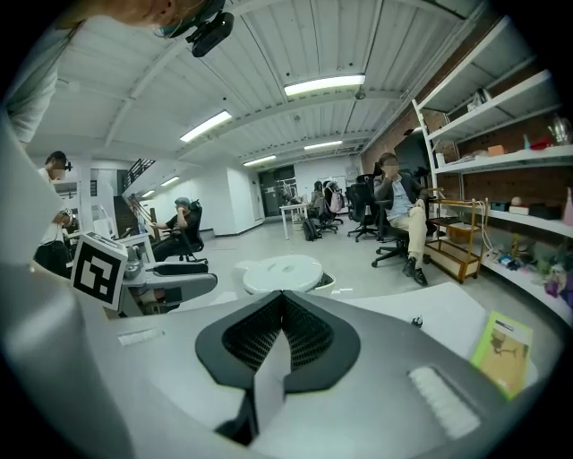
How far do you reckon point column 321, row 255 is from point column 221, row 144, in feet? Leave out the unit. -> 12.9
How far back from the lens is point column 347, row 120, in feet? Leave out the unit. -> 9.4
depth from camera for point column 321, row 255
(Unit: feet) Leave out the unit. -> 6.3
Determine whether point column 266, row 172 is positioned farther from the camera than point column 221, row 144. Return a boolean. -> true
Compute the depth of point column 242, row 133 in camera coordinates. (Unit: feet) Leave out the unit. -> 9.9
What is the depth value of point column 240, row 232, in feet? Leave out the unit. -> 14.8
